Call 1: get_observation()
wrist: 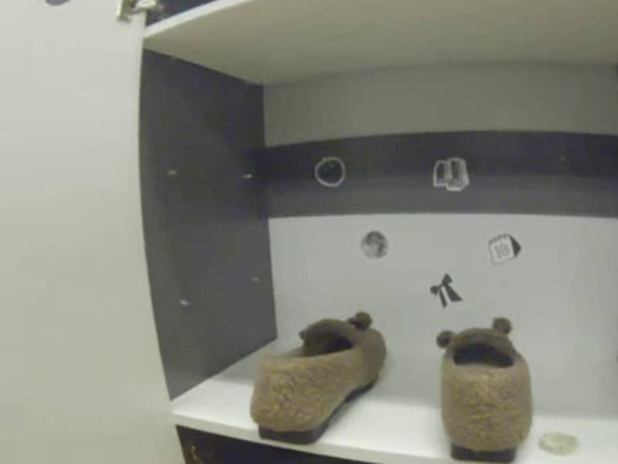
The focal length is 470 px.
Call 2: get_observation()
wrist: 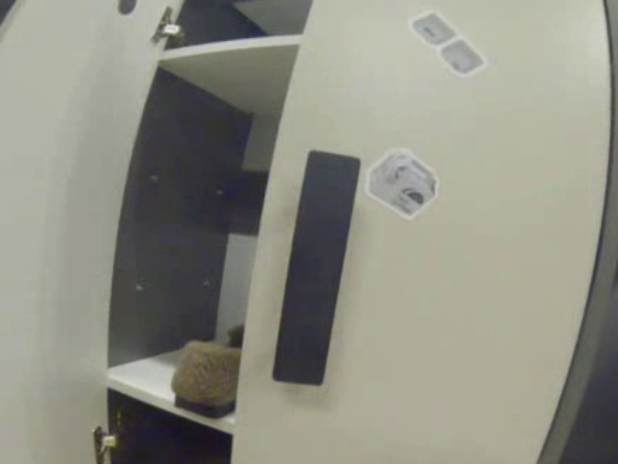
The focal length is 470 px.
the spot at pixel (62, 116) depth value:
40.4 centimetres
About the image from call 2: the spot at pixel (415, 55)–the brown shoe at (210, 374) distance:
38.3 centimetres
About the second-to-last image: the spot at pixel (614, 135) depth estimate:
47.6 centimetres
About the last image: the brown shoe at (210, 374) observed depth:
43.6 centimetres
